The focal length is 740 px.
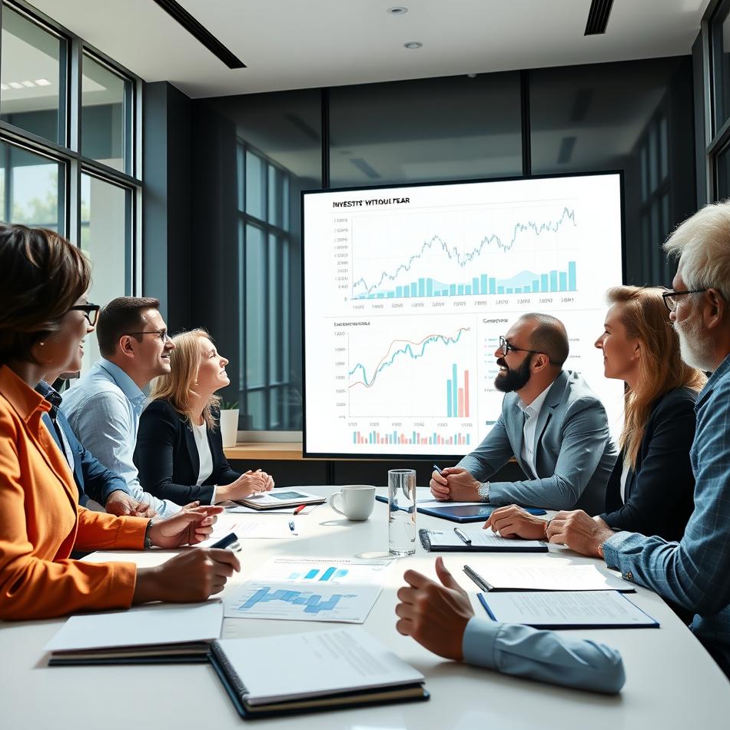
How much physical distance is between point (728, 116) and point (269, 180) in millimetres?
2715

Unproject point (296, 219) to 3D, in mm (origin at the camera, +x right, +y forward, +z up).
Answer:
(-443, 4796, 947)

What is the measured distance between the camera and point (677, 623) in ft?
4.02

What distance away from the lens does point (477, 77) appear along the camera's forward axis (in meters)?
4.63

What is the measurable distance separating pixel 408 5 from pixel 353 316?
1.70 meters

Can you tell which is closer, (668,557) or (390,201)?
(668,557)

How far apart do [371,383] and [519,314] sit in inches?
37.1

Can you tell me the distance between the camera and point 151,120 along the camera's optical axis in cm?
466

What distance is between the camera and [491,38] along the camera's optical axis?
409cm

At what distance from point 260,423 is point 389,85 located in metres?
2.35

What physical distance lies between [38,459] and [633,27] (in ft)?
12.7

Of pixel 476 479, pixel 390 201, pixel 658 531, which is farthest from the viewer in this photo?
pixel 390 201

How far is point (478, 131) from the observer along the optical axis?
15.1ft

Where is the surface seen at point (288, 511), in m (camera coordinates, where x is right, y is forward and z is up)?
(-0.23, 2.22, -0.44)

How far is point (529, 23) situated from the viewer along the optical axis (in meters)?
3.91

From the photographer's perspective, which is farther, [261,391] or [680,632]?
[261,391]

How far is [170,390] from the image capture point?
2.88 m

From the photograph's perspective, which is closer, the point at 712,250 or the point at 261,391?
the point at 712,250

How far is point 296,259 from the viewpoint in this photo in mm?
4807

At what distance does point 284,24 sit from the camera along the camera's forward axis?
153 inches

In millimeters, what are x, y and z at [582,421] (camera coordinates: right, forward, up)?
(735, 2518, -191)

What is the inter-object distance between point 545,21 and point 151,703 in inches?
154

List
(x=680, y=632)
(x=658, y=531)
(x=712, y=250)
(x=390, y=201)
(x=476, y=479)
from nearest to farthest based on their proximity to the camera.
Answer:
(x=680, y=632), (x=712, y=250), (x=658, y=531), (x=476, y=479), (x=390, y=201)
